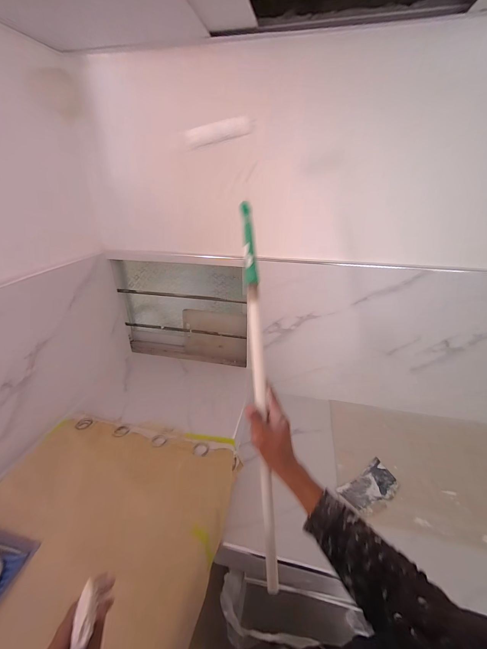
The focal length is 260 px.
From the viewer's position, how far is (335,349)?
1040 mm

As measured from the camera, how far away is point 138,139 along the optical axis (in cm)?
93.3

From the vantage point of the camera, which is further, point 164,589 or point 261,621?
point 261,621

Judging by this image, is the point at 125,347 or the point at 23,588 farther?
the point at 125,347

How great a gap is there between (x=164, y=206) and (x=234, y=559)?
163.8 cm

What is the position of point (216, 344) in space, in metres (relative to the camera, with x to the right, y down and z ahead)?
(-0.134, 0.102, 1.331)

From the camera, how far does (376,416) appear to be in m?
1.083

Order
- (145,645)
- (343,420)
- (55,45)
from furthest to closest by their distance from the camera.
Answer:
(343,420), (55,45), (145,645)

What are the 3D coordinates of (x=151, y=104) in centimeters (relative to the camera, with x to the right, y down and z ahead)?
(-30.8, -73.9, 88.1)

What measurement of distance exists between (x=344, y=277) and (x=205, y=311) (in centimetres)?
66.3

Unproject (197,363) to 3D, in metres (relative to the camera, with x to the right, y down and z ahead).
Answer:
(-0.215, 0.186, 1.243)

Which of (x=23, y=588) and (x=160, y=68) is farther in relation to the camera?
(x=160, y=68)

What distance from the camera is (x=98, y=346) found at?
1.126 m

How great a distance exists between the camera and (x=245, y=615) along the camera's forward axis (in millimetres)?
1172

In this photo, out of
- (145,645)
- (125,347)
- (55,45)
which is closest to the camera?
(145,645)

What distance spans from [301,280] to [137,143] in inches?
30.53

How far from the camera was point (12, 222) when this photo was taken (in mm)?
796

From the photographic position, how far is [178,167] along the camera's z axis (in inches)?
38.95

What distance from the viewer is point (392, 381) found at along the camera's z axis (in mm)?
1042

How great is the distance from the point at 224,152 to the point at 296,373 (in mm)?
909

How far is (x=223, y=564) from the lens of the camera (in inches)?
49.78

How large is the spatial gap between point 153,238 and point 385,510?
49.00 inches

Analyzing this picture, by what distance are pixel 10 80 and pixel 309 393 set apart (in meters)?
1.416
